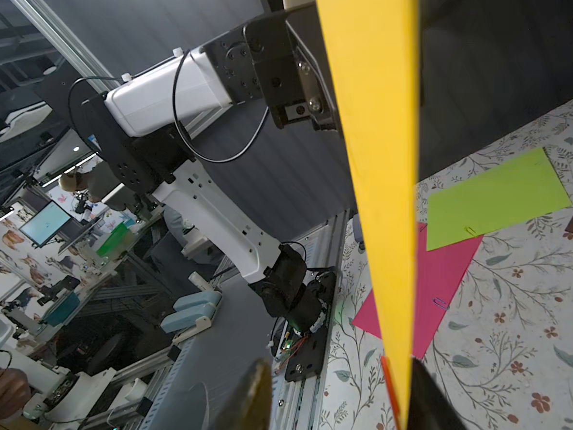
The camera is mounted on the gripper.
Which sits closer to the camera, the point at (224, 360) or the point at (452, 243), in this frame?
The point at (452, 243).
What distance is the point at (179, 35) from the camera at in centimetres?
69.2cm.
Is the point at (492, 210) more in the foreground than the point at (50, 16)?
Yes.
